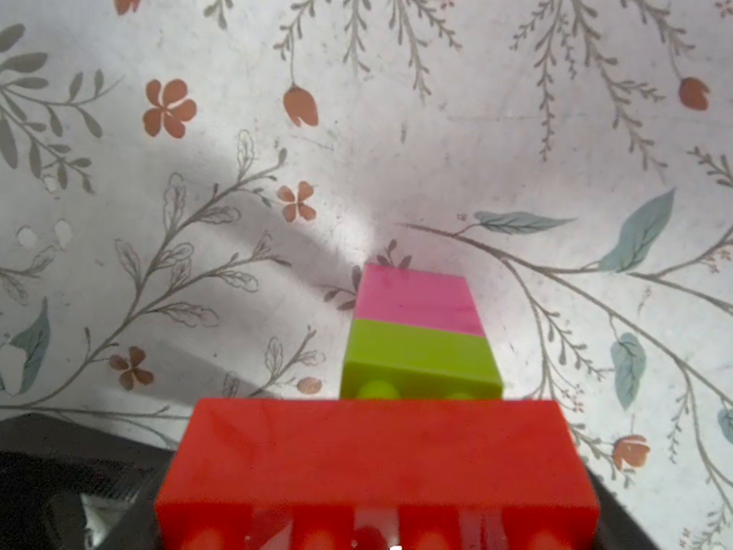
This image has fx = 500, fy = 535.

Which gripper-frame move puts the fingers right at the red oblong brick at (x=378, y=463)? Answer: Left by 0.0 inches, up by 0.9 inches, back by 0.5 inches.
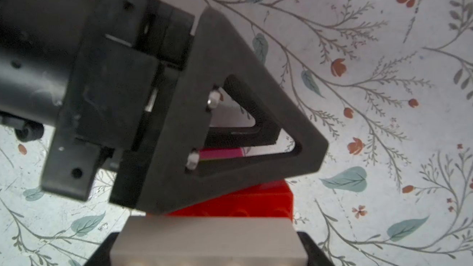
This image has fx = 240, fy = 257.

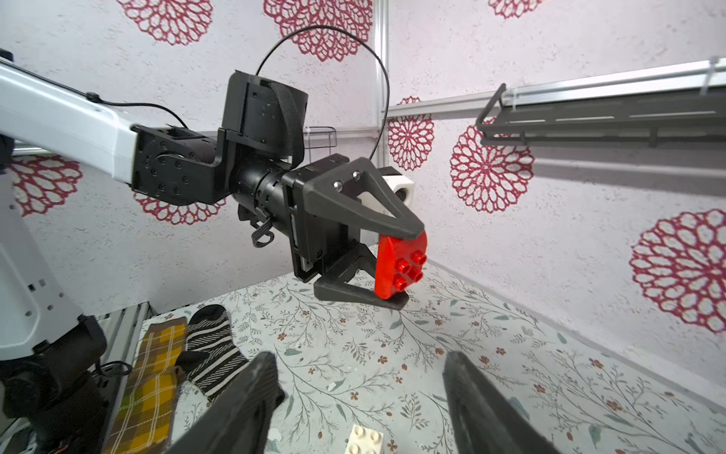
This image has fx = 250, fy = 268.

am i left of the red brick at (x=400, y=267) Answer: Yep.
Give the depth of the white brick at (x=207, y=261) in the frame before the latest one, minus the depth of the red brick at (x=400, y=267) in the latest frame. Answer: -4.3 inches.
